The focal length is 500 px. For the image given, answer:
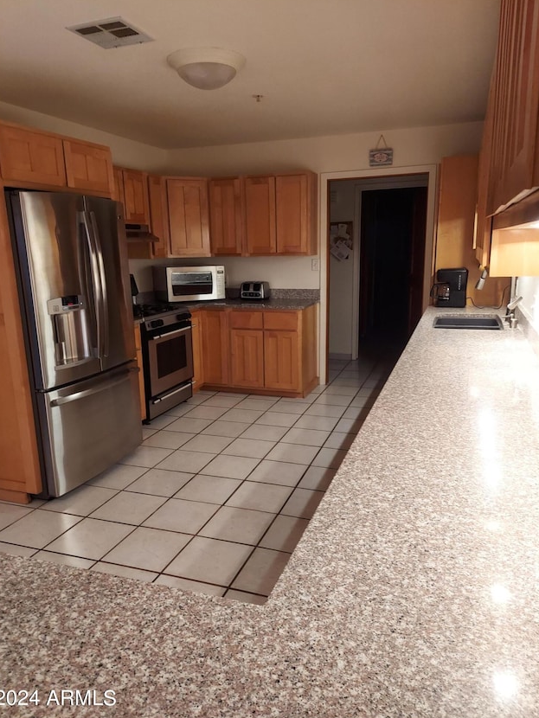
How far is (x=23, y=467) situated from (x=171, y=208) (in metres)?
2.93

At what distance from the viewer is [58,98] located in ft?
11.1

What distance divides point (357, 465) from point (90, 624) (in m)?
0.71

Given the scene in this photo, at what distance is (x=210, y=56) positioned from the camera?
8.60 ft

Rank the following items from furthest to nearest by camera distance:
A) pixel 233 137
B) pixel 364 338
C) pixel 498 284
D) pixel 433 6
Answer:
pixel 364 338 > pixel 233 137 > pixel 498 284 > pixel 433 6

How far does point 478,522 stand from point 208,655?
57 cm

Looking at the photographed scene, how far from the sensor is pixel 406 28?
2.40 m

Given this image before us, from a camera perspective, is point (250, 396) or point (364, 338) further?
point (364, 338)

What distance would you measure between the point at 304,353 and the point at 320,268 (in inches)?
36.6

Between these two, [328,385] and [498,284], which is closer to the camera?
[498,284]

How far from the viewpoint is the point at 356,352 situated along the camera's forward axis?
6338mm

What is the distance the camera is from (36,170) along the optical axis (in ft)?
8.97

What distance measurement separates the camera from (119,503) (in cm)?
285

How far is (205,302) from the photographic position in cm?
505

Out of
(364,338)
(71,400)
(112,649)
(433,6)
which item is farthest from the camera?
(364,338)

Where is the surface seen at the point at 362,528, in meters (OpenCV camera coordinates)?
(0.18, 0.32, 0.94)

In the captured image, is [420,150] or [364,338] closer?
[420,150]

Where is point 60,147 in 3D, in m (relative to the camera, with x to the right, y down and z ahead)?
(-1.20, -1.21, 2.87)

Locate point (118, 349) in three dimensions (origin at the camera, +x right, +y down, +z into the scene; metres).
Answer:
(-0.98, -0.06, 3.26)

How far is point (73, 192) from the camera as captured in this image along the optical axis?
3040 millimetres

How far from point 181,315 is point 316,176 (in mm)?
1910

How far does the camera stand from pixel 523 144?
2.38 feet

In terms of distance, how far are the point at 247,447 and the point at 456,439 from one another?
7.74 feet
